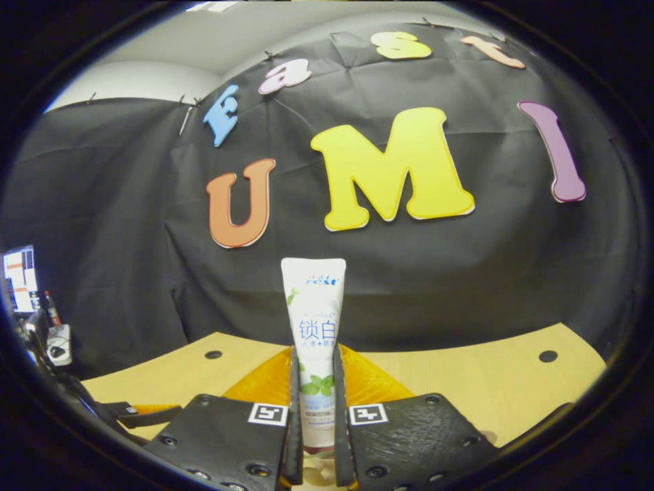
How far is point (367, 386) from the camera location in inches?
2.88

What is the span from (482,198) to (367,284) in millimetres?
235

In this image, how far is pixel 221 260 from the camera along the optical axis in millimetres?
452

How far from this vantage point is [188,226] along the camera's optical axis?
48.6cm

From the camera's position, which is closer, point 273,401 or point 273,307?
point 273,401

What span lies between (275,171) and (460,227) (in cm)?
34.0

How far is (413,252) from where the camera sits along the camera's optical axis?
0.30m

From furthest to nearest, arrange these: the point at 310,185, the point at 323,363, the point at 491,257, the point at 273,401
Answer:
1. the point at 310,185
2. the point at 491,257
3. the point at 323,363
4. the point at 273,401

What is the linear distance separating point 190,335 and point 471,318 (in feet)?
2.24

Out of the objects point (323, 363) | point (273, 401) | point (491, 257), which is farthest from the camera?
point (491, 257)

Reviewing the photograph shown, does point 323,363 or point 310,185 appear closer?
point 323,363

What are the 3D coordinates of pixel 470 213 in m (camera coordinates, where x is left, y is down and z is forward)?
(-0.208, -0.053, 0.263)

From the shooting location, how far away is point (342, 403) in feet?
0.20

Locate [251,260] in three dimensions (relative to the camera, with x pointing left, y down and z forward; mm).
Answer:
(151, 33, 418)

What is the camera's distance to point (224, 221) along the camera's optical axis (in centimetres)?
44.7

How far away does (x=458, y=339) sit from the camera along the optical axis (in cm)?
29.9

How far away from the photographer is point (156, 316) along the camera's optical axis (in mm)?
453

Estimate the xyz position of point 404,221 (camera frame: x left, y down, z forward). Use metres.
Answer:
(-0.114, -0.041, 0.306)

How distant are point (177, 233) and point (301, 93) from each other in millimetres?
508

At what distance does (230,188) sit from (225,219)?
0.08 metres

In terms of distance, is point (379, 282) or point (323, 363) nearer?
point (323, 363)

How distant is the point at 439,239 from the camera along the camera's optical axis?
28.8 cm

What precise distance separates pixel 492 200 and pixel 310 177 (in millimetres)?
298
